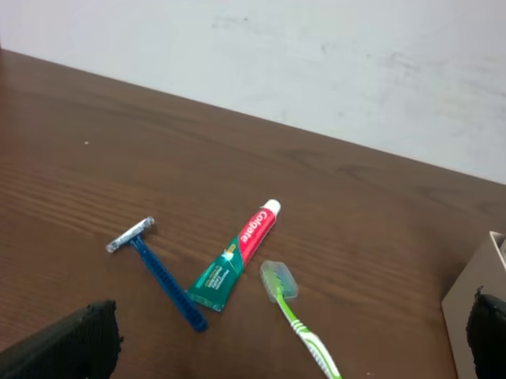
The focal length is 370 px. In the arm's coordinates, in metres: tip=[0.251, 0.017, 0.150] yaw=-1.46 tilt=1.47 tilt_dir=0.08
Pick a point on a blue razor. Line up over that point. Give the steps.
Blue razor: at (131, 237)
Spot straight below the gripper: below the picture
Error right in the picture ≈ -0.100 m
Error up in the picture ≈ 0.189 m
Picture right, in the arm's axes = (cos(yaw), sin(yaw)) = (cos(-1.46), sin(-1.46)) = (0.111, -0.994)
Picture up, in the arm's axes = (-sin(yaw), cos(yaw)) = (0.994, 0.111)
Move = error right * picture right + error up * picture up = -0.100 * (0.111, -0.994) + 0.189 * (0.994, 0.111) = (0.177, 0.120) m
New position = tip + move = (0.251, 0.017) + (0.177, 0.120) = (0.428, 0.137) m
Distance to move = sqrt(0.177^2 + 0.120^2) = 0.214 m
Lined up already (within 0.02 m)? 0.214 >= 0.02, so no
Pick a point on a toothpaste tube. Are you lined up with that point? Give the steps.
Toothpaste tube: at (209, 292)
Spot straight below the gripper: below the picture
Error right in the picture ≈ -0.022 m
Error up in the picture ≈ 0.140 m
Picture right, in the arm's axes = (cos(yaw), sin(yaw)) = (cos(-1.46), sin(-1.46)) = (0.111, -0.994)
Picture up, in the arm's axes = (-sin(yaw), cos(yaw)) = (0.994, 0.111)
Move = error right * picture right + error up * picture up = -0.022 * (0.111, -0.994) + 0.140 * (0.994, 0.111) = (0.137, 0.037) m
New position = tip + move = (0.251, 0.017) + (0.137, 0.037) = (0.388, 0.054) m
Distance to move = sqrt(0.137^2 + 0.037^2) = 0.142 m
Lined up (within 0.02 m)? 0.142 >= 0.02, so no
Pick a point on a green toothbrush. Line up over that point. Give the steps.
Green toothbrush: at (280, 285)
Spot straight below the gripper: below the picture
Error right in the picture ≈ 0.035 m
Error up in the picture ≈ 0.157 m
Picture right, in the arm's axes = (cos(yaw), sin(yaw)) = (cos(-1.46), sin(-1.46)) = (0.111, -0.994)
Picture up, in the arm's axes = (-sin(yaw), cos(yaw)) = (0.994, 0.111)
Move = error right * picture right + error up * picture up = 0.035 * (0.111, -0.994) + 0.157 * (0.994, 0.111) = (0.160, -0.017) m
New position = tip + move = (0.251, 0.017) + (0.160, -0.017) = (0.411, 0.000) m
Distance to move = sqrt(0.160^2 + (-0.017)^2) = 0.161 m
Lined up already (within 0.02 m)? 0.161 >= 0.02, so no
